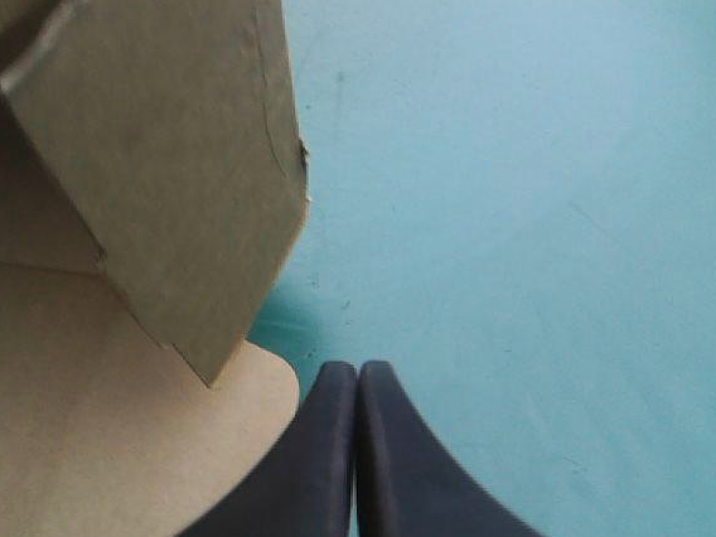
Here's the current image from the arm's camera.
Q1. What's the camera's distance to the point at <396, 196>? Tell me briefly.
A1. Depth: 384 mm.

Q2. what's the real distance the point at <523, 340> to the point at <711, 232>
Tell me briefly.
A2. Roughly 145 mm.

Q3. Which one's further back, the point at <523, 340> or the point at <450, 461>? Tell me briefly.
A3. My answer is the point at <523, 340>.

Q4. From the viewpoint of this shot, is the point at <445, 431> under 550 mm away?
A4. Yes

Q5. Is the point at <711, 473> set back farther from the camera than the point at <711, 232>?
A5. No

